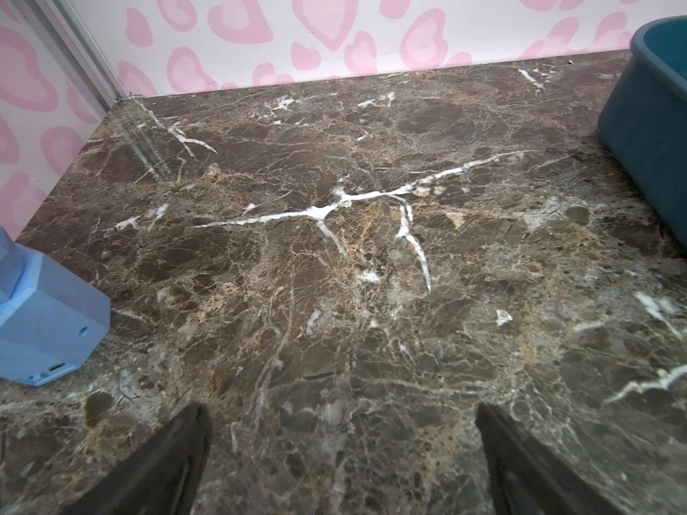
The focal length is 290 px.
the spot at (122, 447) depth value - 0.15 m
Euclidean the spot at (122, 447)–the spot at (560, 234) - 0.29 m
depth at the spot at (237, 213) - 0.24 m
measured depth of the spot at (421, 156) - 0.26 m
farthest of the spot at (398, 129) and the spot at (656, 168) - The spot at (398, 129)
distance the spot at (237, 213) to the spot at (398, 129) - 0.17 m
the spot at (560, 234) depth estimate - 0.20 m
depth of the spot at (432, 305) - 0.18 m
